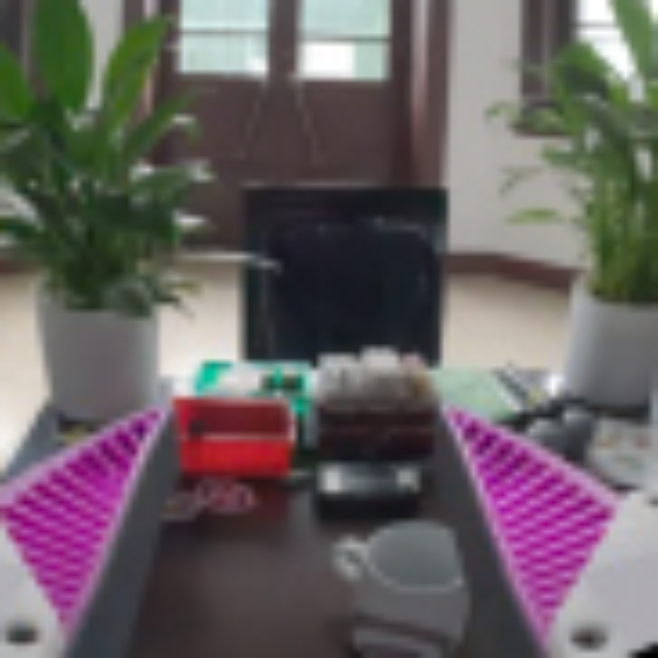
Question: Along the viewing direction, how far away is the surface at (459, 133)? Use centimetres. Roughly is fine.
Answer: around 342 centimetres

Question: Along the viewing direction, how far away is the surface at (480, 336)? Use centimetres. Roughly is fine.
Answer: around 279 centimetres

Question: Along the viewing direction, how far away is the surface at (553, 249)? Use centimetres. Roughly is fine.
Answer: around 354 centimetres

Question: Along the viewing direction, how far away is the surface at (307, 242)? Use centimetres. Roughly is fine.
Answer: around 121 centimetres

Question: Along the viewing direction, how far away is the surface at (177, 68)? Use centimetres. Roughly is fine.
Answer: around 348 centimetres

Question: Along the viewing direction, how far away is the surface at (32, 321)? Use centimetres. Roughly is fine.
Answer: around 274 centimetres

